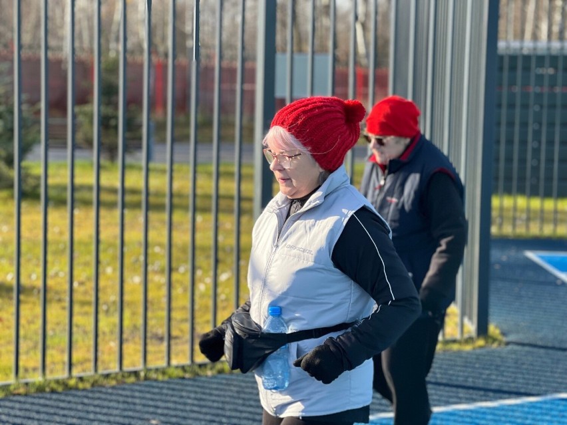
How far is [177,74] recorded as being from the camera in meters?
68.1

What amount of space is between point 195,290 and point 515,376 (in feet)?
17.6

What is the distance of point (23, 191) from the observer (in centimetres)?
2730

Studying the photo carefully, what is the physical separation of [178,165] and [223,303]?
25593 millimetres

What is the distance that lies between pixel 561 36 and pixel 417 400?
53.3 feet

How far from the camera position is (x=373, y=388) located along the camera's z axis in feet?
29.9

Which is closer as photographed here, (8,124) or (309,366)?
(309,366)

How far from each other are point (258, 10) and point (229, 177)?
992 inches

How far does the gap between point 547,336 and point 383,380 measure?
5.53 metres

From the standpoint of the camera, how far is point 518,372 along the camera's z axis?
11.9 metres

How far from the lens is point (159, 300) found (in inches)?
619

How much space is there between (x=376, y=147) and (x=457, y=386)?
10.5 feet

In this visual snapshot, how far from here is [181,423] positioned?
32.2 feet

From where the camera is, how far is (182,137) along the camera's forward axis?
62500mm

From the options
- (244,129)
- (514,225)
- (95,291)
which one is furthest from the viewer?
(244,129)

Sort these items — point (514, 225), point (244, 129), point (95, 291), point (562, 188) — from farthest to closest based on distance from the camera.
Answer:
1. point (244, 129)
2. point (562, 188)
3. point (514, 225)
4. point (95, 291)

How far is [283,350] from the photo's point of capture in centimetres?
566

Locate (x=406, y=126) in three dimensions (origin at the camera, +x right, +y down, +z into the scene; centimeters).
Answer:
(55, -39, 832)

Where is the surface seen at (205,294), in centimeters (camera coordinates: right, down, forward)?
(-69, 72, 1623)

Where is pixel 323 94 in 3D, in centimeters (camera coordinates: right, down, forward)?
(28, -83, 1305)

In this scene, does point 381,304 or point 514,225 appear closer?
point 381,304

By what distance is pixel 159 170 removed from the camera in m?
37.7
